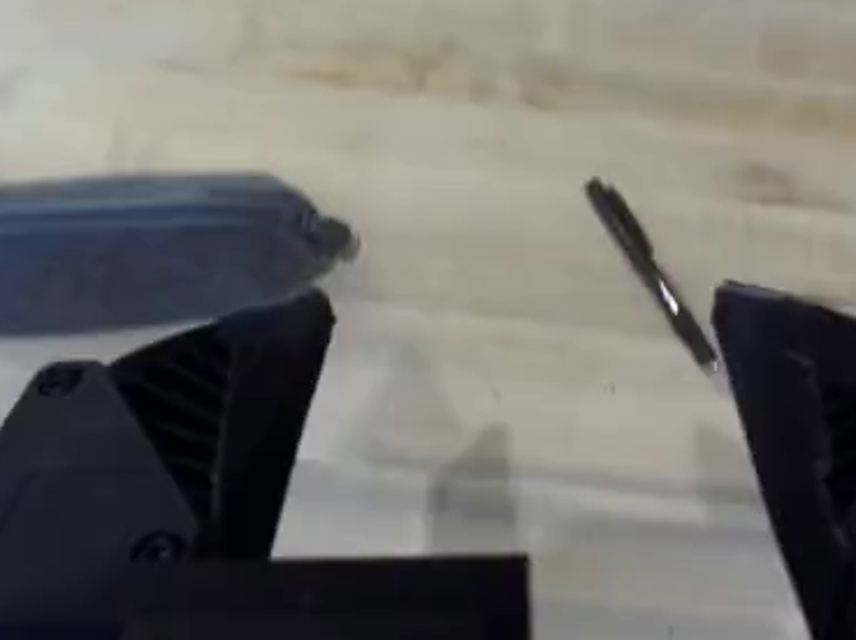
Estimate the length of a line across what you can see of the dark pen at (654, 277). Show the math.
Actual size ≈ 13.3 cm
Edges: (592, 179), (716, 373)
Size in pixels = √((716 − 592)² + (373 − 179)²) = 230 px
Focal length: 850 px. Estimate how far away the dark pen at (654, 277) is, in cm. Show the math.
Distance = focal length × actual size / size in pixels = 850 × 13.3 / 230 = 49.2 cm
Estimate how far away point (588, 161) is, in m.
0.518
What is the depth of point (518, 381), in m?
0.472
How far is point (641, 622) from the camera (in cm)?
43.6
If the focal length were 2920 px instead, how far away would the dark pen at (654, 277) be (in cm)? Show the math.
Distance = focal length × actual size / size in pixels = 2920 × 13.3 / 230 = 168.9 cm
